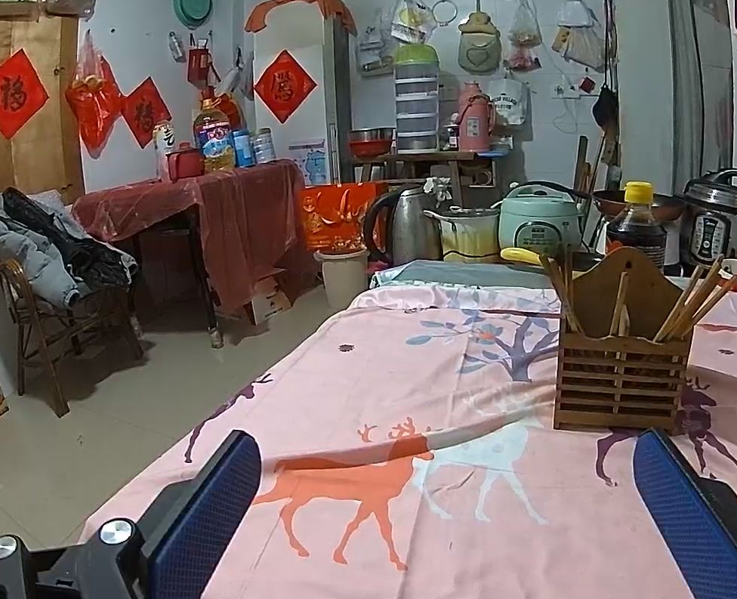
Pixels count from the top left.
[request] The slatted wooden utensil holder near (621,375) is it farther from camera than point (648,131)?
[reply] no
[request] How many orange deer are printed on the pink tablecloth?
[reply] One orange deer.
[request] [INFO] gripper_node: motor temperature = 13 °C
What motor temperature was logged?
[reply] The logged motor temperature was 13 °C.
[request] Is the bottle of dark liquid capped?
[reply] Yes, it's capped.
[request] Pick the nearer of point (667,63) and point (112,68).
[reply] point (667,63)
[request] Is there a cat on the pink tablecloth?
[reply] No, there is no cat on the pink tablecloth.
